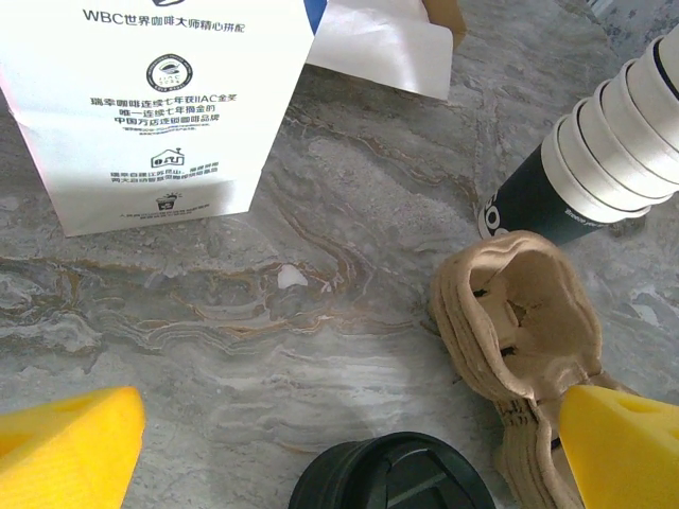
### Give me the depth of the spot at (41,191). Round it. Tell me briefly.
Around 26 cm.

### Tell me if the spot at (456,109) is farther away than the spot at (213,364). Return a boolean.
True

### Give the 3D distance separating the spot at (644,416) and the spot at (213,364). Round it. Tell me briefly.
Approximately 23 cm.

